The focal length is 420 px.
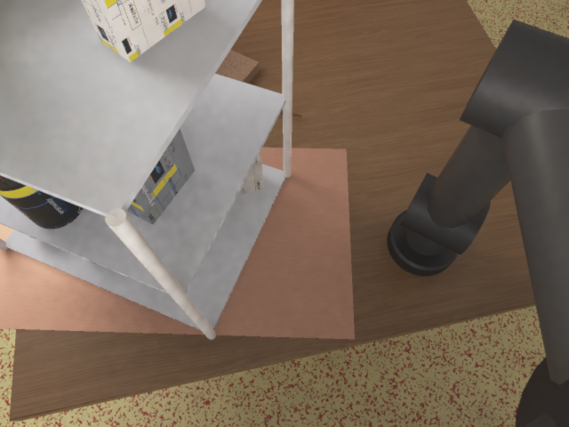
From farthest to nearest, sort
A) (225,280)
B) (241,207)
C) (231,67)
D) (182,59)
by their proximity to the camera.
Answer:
1. (231,67)
2. (241,207)
3. (225,280)
4. (182,59)

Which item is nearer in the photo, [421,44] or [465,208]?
[465,208]

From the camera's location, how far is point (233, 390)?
1168mm

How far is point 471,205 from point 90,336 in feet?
1.864

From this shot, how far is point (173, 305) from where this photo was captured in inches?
25.65

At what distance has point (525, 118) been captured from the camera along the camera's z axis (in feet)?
1.035

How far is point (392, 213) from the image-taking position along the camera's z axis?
0.731m

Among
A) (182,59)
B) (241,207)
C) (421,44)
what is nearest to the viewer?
(182,59)

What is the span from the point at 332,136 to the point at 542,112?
1.685 ft

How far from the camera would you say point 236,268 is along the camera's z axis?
2.226 feet

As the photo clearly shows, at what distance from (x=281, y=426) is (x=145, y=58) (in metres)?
1.054

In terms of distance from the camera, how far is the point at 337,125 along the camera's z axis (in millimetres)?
818

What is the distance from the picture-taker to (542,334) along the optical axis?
0.306m

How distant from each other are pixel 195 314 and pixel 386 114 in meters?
0.550

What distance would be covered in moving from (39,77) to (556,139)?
39.6cm

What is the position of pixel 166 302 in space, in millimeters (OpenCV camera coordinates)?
(-183, 139, 653)

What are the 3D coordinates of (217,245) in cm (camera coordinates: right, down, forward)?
(-11.1, 5.2, 69.7)

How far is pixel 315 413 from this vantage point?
114.2cm

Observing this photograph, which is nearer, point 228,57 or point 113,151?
point 113,151

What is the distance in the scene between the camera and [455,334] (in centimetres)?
123.5

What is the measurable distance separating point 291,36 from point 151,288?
42.7 cm

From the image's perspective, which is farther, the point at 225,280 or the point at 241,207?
the point at 241,207

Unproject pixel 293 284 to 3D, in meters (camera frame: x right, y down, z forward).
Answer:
(0.015, 0.113, 0.673)
